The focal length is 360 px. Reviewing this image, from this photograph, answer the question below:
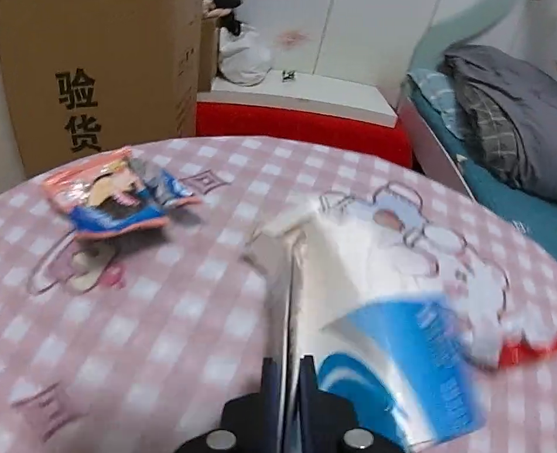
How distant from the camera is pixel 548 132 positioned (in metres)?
0.812

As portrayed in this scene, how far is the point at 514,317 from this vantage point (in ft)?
0.586

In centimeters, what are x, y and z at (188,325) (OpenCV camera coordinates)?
(-3.9, 4.2, 14.9)

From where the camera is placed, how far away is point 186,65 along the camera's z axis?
31.61 inches

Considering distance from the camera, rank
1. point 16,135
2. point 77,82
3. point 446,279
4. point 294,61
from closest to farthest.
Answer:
point 446,279 < point 77,82 < point 16,135 < point 294,61

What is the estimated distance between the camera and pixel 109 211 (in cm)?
18.2

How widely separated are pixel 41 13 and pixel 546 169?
1325 millimetres

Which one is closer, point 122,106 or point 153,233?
point 153,233

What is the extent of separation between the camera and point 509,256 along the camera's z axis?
22.0 cm

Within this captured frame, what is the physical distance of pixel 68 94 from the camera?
691 millimetres

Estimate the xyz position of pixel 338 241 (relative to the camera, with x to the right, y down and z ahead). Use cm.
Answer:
(2.6, 0.6, 15.5)

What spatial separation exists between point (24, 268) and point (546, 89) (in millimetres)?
1549

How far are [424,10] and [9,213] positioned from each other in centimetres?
148.5

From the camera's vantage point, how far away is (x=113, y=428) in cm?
11.0

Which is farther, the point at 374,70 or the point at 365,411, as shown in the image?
the point at 374,70

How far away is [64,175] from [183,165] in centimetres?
7.9

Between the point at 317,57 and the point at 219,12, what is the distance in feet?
1.547

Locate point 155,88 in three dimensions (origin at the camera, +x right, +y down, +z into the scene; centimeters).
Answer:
(-26.6, -30.8, 72.1)

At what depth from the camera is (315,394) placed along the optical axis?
9.4 cm

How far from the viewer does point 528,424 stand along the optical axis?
12.8 cm

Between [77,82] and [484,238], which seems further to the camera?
[77,82]

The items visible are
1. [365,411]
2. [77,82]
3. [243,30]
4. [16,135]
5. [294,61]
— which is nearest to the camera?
[365,411]

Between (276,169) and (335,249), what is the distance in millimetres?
108
